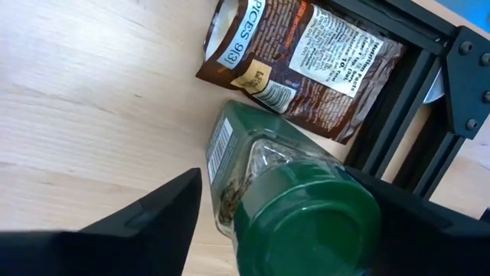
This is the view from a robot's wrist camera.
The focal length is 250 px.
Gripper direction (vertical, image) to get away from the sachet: down.
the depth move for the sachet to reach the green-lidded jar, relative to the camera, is closer
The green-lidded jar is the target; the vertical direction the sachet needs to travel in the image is down.
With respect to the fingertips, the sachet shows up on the right side of the frame.
